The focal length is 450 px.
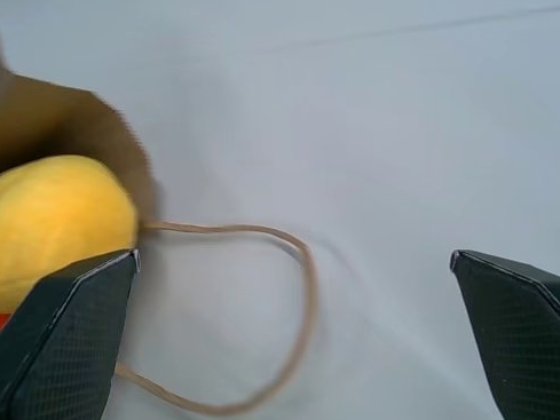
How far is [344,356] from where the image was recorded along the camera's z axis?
0.524 ft

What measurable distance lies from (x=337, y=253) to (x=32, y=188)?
4.68 inches

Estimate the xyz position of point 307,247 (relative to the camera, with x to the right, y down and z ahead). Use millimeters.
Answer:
(12, 16, 193)

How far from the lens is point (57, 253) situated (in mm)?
159

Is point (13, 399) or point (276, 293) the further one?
point (276, 293)

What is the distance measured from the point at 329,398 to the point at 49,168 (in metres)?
0.133

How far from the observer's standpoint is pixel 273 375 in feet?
0.538

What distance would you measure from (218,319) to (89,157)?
95 mm

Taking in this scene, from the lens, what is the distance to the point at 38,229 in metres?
0.157

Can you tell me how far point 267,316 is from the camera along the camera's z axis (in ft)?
0.591

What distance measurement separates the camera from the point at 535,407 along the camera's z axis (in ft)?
0.240

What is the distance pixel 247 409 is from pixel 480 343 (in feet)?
0.312

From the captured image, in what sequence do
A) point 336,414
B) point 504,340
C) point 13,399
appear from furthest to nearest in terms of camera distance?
point 336,414
point 504,340
point 13,399

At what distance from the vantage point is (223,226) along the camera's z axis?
214 millimetres

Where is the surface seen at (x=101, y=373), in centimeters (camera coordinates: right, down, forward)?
(-3.1, 2.8, 7.7)

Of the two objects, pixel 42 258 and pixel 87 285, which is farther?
pixel 42 258

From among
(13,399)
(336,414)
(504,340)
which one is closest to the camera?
(13,399)

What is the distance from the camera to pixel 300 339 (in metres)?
0.169

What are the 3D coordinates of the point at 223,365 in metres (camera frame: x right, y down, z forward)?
(-0.022, 0.060, 0.173)

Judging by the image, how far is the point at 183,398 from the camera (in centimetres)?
17.0

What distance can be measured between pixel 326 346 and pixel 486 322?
0.271 feet

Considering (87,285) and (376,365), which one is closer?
(87,285)
